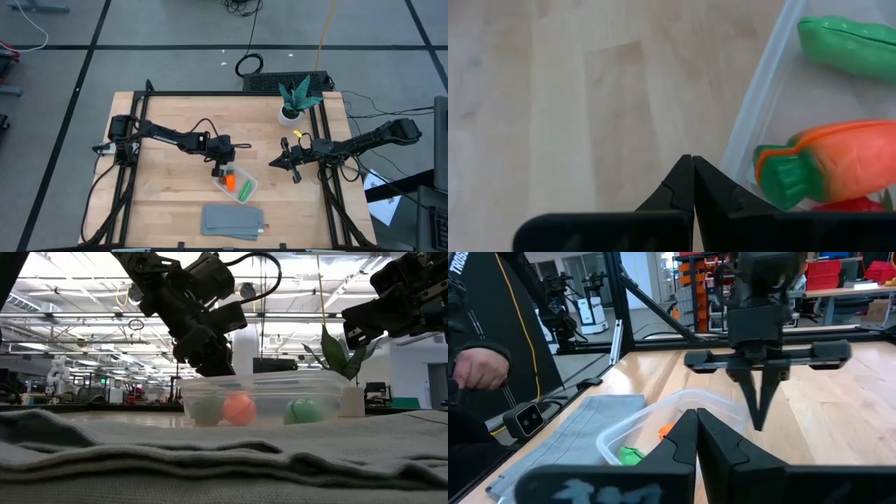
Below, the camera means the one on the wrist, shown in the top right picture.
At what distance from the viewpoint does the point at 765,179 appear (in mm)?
125

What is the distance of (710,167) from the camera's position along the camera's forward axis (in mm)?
91

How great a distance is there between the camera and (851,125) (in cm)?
12.0

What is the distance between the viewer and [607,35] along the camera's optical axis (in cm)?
18.6

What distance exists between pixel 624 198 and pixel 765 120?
107 millimetres

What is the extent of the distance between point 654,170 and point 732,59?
9.9 cm

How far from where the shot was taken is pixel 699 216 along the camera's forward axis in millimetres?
89

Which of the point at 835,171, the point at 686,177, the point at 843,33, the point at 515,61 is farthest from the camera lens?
the point at 515,61

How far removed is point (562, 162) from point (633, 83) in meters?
0.076

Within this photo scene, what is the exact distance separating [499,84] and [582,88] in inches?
2.86

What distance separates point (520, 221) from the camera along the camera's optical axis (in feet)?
0.492

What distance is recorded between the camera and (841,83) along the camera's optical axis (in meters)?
0.153

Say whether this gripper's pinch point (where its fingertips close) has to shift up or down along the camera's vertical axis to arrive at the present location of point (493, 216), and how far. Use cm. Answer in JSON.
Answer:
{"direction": "down", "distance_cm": 4.1}

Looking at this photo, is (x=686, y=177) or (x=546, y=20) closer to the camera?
(x=686, y=177)

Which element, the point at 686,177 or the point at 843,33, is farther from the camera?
the point at 843,33

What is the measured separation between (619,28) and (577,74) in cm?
5.2

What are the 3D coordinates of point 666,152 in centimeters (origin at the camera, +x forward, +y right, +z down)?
(15.3, -0.5, 1.6)

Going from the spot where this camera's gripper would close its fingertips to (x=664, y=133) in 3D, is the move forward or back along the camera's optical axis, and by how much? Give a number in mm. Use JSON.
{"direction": "forward", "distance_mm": 47}

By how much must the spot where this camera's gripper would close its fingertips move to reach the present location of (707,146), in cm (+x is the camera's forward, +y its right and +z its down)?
(4.2, 1.3, -0.7)

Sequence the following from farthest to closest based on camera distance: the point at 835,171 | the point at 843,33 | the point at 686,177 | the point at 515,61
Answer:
the point at 515,61 > the point at 843,33 > the point at 835,171 > the point at 686,177

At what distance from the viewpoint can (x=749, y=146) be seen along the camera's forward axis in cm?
14.9

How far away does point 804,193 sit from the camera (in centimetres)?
11.7

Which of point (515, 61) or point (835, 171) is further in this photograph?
point (515, 61)

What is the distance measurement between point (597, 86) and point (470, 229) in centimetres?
12.9

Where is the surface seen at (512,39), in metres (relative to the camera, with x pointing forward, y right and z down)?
(0.196, -0.140, -0.077)

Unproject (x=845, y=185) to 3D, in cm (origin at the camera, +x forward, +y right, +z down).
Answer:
(10.9, 8.4, 2.8)

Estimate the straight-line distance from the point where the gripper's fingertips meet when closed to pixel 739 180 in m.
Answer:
0.048
